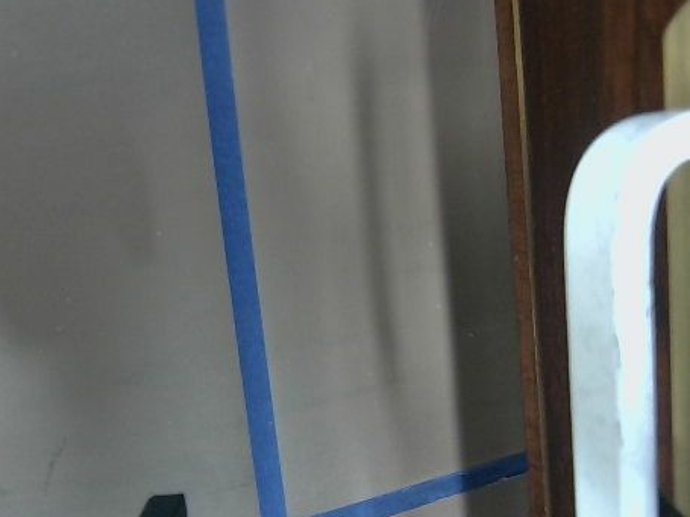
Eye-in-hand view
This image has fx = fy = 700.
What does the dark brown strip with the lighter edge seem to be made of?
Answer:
Wood or wood veneer
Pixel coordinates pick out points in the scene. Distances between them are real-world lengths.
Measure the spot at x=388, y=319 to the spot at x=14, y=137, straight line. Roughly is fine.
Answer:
Approx. 14 centimeters
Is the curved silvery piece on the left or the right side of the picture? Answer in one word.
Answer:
Right
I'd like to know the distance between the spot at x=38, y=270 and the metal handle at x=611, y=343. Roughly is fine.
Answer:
Approx. 17 centimeters
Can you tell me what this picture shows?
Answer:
It is a close-up of a plain greyish surface marked with blue lines, beside a dark brown wood-like edge and a curved, silvery handle-like piece.
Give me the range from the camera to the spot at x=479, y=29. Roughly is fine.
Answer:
Approx. 27 centimeters
